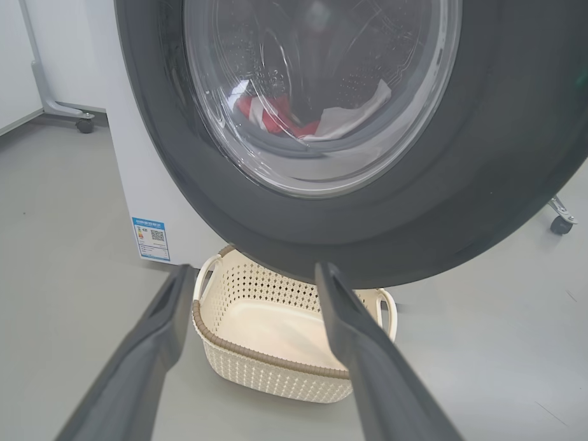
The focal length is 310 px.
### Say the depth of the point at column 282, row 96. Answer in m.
roughly 0.48 m

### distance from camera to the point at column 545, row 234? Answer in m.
roughly 1.04 m

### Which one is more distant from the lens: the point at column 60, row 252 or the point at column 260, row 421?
the point at column 60, row 252

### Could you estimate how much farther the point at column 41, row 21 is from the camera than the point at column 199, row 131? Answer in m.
roughly 0.44 m

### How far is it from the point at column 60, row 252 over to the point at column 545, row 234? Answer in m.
roughly 1.36 m

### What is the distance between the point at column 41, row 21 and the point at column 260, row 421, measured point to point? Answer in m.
roughly 1.25 m

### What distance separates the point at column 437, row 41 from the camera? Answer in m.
roughly 0.38 m

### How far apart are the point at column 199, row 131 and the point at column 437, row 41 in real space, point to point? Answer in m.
roughly 0.31 m

